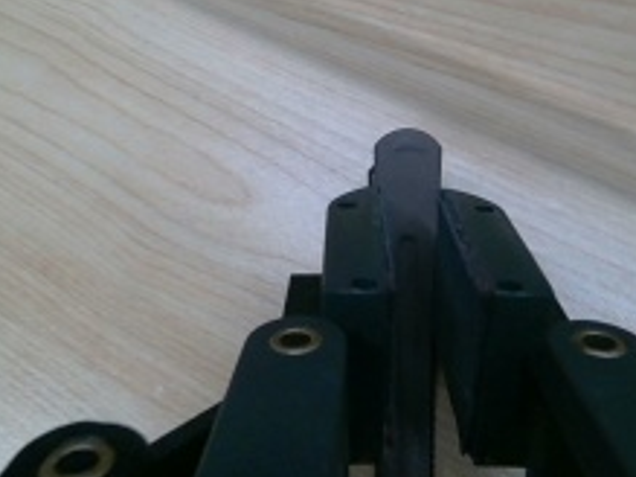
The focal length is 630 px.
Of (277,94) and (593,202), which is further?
(277,94)

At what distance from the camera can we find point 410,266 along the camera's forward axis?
0.096m

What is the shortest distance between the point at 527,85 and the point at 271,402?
100 millimetres

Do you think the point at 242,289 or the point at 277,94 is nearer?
the point at 242,289

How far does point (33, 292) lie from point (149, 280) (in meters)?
0.023

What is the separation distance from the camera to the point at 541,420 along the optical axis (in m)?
0.073

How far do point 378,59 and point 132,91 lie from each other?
57 millimetres

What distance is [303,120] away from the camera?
0.449ft

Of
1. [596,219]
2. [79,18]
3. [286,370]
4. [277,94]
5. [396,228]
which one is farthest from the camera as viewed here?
[79,18]

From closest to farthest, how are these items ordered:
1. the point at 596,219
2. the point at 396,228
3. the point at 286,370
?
the point at 286,370, the point at 396,228, the point at 596,219

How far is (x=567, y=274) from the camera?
4.44 inches

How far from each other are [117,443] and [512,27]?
123 mm

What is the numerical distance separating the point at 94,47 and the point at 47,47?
0.012 meters

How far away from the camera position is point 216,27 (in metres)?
0.154

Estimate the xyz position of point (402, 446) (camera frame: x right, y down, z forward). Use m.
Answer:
(0.012, 0.028, 0.085)

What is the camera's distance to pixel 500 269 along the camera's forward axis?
7.8cm

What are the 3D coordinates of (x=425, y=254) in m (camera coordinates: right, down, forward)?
(0.017, 0.002, 0.096)

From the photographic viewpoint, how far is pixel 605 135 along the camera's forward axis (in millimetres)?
126

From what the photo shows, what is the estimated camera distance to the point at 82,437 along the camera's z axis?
6.3cm

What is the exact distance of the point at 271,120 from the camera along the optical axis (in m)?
0.138

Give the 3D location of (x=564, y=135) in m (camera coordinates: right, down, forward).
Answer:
(0.051, -0.021, 0.127)

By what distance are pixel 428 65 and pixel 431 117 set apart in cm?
1.5
